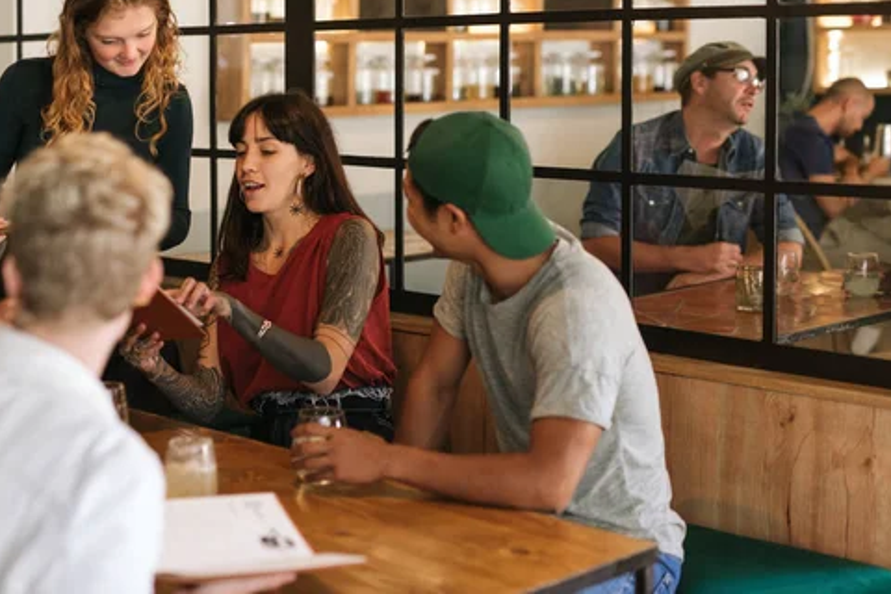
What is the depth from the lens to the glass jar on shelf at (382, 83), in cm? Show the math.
Opposite edges: (382, 55), (383, 104)
Actual size across the line of sight ~ 12.7 cm
Apparent size = sqrt((383 - 382)**2 + (104 - 55)**2) = 49 px
Focal length ~ 1510 px
Depth = focal length * actual size / apparent size = 1510 * 12.7 / 49 = 391.4 cm
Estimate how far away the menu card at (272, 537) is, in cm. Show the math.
Opposite edges: (156, 573), (362, 556)
Actual size across the line of sight ~ 26.2 cm
Apparent size = sqrt((362 - 156)**2 + (573 - 556)**2) = 207 px
Depth = focal length * actual size / apparent size = 1510 * 26.2 / 207 = 191.1 cm
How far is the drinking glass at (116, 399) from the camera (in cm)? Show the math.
Opposite edges: (108, 380), (128, 424)
Actual size across the line of sight ~ 7.5 cm
Apparent size = sqrt((128 - 108)**2 + (424 - 380)**2) = 48 px
Depth = focal length * actual size / apparent size = 1510 * 7.5 / 48 = 235.9 cm
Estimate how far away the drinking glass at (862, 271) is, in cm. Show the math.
Opposite edges: (862, 252), (862, 297)
Actual size across the line of sight ~ 8.9 cm
Apparent size = 297 - 252 = 45 px
Depth = focal length * actual size / apparent size = 1510 * 8.9 / 45 = 298.6 cm
